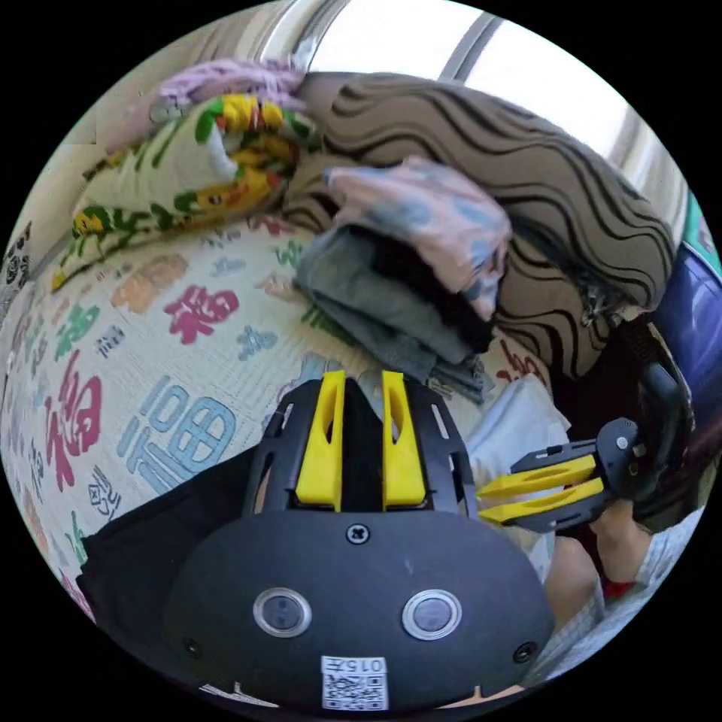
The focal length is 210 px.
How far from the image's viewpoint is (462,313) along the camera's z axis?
28.4 centimetres

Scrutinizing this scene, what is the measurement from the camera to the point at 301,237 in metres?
0.493

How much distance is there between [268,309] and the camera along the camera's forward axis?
0.330 meters

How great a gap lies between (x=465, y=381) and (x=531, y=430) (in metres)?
0.141

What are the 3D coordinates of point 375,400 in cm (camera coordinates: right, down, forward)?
(1.6, 4.4, 29.1)

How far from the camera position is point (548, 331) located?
1.465ft

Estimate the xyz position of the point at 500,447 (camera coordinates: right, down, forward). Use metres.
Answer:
(0.169, 0.098, 0.220)

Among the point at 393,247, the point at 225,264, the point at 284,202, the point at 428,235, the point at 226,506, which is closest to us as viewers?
the point at 226,506

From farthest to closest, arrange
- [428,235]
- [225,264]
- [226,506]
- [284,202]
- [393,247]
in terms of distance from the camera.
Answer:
[284,202], [225,264], [393,247], [428,235], [226,506]

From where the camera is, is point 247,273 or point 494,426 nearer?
point 494,426

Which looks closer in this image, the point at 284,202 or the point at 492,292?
the point at 492,292

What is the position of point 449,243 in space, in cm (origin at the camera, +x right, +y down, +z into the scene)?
(10.5, -15.5, 22.2)

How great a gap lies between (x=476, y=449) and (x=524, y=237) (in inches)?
20.29

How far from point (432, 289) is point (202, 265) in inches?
18.28

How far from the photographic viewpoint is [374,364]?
329mm

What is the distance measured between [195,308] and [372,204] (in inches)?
12.92

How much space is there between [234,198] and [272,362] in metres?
0.493

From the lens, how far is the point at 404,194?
225 millimetres

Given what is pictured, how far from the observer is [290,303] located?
1.154 ft

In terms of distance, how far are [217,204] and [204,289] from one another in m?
0.287

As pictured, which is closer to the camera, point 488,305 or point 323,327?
point 488,305

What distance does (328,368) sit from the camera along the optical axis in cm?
30.1

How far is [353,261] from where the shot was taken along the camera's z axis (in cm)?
31.3
